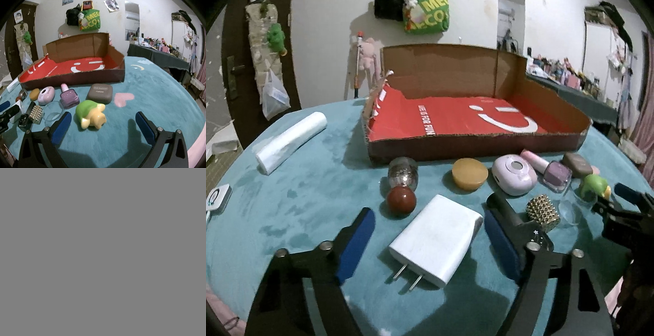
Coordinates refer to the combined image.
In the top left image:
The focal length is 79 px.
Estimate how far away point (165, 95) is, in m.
0.160
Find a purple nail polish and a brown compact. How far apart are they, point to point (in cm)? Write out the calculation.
Purple nail polish: pixel (69, 97), depth: about 14.0 cm
Brown compact: pixel (100, 94), depth: about 14.6 cm
Gap across the image: about 6.0 cm
Depth gap = 14.6 - 14.0 = 0.6 cm
Total distance = sqrt(gap across the image^2 + depth gap^2) = sqrt(6.0^2 + 0.6^2) = 6.0 cm
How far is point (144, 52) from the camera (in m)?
0.849
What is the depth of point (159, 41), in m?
1.044
